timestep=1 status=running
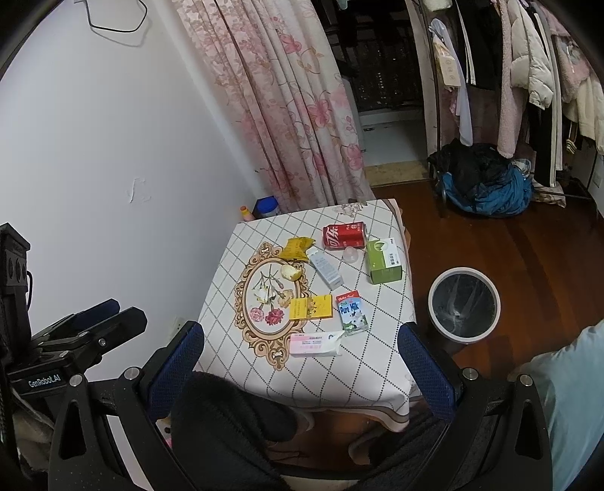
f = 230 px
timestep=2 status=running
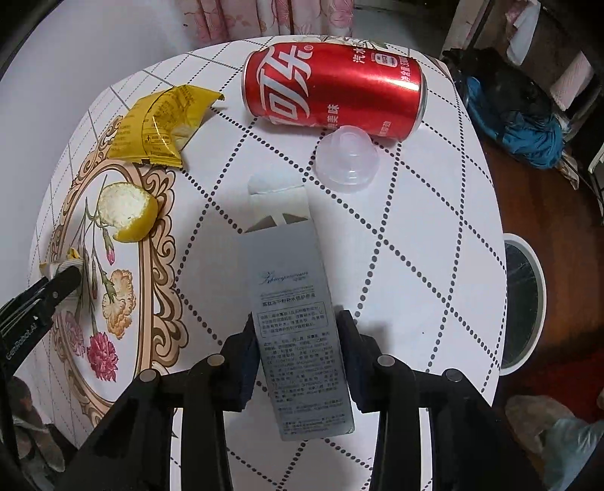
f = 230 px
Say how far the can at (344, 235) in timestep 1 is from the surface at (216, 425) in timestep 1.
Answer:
The surface at (216, 425) in timestep 1 lies at a distance from the can at (344, 235) in timestep 1 of about 19.8 inches.
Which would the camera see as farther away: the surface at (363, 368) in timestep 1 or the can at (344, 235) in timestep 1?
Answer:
Of the surface at (363, 368) in timestep 1 and the can at (344, 235) in timestep 1, the one sitting further away is the can at (344, 235) in timestep 1.
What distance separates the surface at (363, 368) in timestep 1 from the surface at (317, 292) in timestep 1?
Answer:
The straight-line distance between the surface at (363, 368) in timestep 1 and the surface at (317, 292) in timestep 1 is 8.6 inches.
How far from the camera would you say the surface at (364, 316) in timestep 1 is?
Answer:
The surface at (364, 316) in timestep 1 sits 17.4 inches from the camera.
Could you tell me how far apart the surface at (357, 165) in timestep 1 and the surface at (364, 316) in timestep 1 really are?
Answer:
In the real scene, the surface at (357, 165) in timestep 1 and the surface at (364, 316) in timestep 1 are separated by 39.3 inches, point to point.
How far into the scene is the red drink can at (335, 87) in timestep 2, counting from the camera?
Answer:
The distance from the camera to the red drink can at (335, 87) in timestep 2 is 4.1 inches.
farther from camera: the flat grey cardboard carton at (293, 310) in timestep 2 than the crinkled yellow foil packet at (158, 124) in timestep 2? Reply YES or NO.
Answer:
NO
